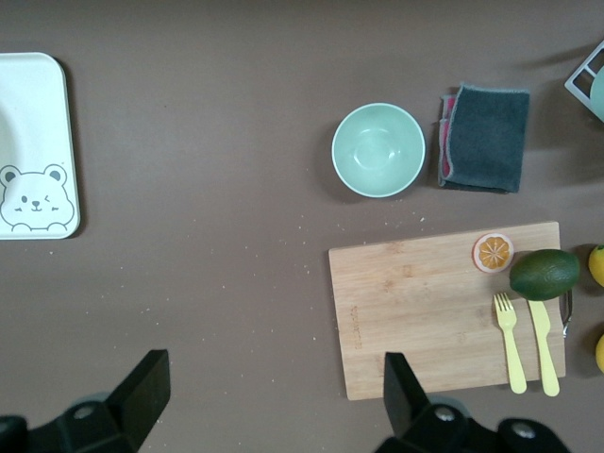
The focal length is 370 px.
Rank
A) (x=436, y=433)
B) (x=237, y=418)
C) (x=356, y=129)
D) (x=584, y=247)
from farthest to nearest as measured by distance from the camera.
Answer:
(x=237, y=418) > (x=584, y=247) > (x=356, y=129) > (x=436, y=433)

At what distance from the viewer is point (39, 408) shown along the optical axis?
59.8 centimetres

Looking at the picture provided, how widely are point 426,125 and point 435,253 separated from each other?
0.602 feet

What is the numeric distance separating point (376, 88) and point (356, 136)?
0.259ft

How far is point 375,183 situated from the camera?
1.660ft

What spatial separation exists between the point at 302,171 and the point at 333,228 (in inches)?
3.78

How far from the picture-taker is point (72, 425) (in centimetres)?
10.0

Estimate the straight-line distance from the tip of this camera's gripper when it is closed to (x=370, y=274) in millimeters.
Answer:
383

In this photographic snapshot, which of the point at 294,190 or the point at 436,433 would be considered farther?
the point at 294,190

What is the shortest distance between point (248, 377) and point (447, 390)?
1.012 feet

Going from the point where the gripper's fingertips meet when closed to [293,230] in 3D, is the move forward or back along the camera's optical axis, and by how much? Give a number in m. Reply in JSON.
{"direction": "forward", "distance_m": 0.381}

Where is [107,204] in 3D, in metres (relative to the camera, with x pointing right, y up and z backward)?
(-0.300, 0.036, -0.551)

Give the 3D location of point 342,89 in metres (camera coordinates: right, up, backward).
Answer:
(0.053, 0.197, -0.516)

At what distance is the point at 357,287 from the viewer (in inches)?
21.04

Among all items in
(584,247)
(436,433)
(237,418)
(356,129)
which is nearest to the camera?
(436,433)

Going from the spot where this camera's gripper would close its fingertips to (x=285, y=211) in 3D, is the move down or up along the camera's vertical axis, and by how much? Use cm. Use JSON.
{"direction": "up", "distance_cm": 8.4}

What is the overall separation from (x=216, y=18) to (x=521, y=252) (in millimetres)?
546

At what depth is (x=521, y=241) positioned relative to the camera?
20.33 inches

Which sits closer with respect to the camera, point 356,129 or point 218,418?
point 356,129

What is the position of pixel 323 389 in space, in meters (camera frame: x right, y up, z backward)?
(0.030, -0.255, -0.574)

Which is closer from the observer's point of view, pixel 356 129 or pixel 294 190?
pixel 356 129

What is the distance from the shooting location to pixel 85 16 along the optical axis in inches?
20.42

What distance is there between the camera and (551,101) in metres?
0.505

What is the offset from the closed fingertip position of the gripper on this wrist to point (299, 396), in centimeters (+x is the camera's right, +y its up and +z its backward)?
(0.3, -20.9, -41.4)

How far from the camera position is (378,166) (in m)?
0.512

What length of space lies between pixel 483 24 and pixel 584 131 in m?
0.207

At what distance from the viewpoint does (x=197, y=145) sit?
535 mm
